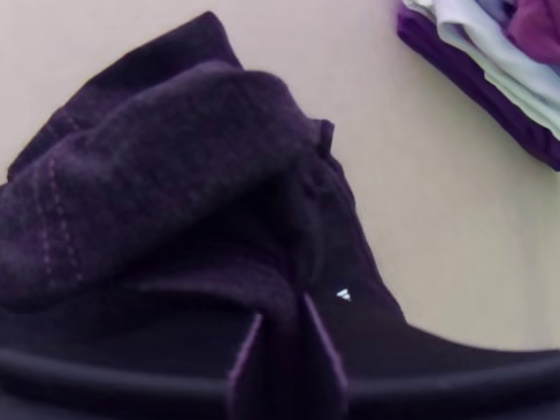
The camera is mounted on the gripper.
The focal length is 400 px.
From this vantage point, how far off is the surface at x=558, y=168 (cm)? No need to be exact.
41
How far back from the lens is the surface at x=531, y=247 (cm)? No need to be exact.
40
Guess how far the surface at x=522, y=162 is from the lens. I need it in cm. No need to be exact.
41
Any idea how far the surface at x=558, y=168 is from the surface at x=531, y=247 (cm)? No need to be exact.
11
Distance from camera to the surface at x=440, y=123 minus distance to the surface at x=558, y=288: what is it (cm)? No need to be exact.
-9
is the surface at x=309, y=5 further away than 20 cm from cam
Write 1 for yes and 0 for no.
1
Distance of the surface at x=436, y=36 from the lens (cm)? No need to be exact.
31
